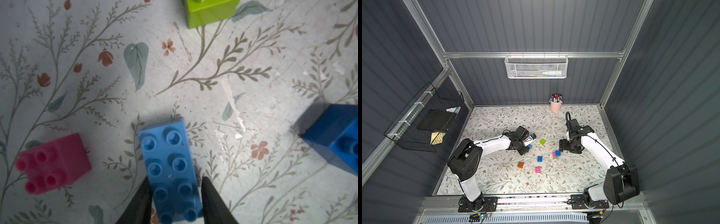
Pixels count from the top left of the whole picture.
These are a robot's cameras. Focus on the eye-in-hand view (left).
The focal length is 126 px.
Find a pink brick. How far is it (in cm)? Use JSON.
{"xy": [51, 165], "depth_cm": 8.8}
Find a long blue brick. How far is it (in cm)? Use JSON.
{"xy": [166, 155], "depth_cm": 8.2}
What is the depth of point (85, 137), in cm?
10.5
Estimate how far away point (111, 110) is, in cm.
10.2
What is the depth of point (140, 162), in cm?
10.5
